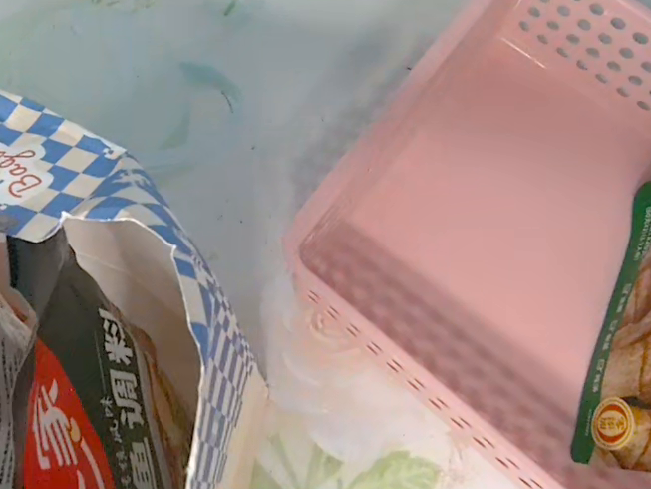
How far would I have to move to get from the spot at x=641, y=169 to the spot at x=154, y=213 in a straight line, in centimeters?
41.2 cm
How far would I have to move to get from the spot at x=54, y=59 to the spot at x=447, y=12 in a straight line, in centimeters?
30.2 cm
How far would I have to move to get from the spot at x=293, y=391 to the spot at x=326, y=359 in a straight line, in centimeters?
2.8 cm
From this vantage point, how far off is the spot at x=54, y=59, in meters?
0.478 m
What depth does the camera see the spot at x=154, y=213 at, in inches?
7.4 in
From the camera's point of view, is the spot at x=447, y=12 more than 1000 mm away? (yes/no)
no
